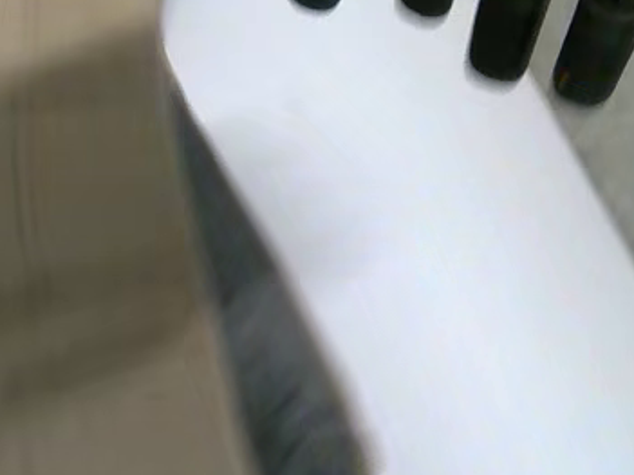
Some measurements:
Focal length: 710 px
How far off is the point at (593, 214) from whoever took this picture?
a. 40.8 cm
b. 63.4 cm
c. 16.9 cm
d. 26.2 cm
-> b.
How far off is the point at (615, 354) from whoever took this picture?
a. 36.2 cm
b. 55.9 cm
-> b.
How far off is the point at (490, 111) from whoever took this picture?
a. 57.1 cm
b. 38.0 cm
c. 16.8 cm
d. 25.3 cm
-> a.
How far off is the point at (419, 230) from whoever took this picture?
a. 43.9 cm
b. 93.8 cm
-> a.
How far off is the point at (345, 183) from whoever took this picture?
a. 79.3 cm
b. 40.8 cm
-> b.
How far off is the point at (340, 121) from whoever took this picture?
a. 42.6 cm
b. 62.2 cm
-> a.
